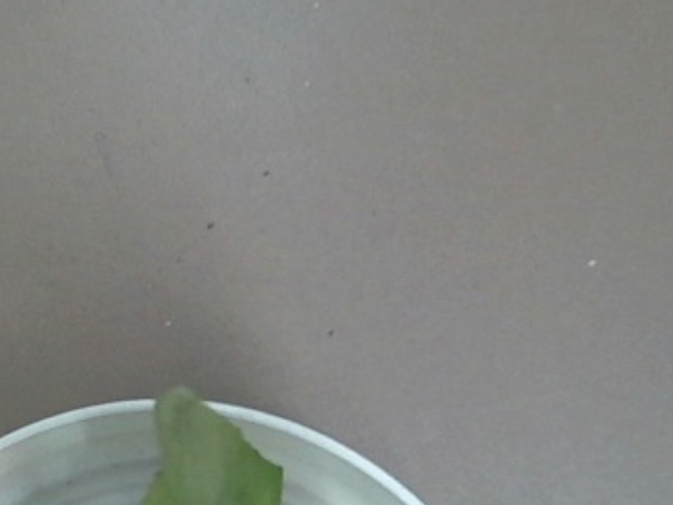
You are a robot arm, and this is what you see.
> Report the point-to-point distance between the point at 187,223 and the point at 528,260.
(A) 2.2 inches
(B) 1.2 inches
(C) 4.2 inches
(C)
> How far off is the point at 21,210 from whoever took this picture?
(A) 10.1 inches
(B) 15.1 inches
(A)
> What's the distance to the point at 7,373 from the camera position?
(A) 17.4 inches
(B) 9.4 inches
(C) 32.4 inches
(B)
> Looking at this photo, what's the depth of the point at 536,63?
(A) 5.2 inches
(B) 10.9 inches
(B)
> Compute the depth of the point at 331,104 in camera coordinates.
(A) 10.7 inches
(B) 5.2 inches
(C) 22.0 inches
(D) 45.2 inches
(A)
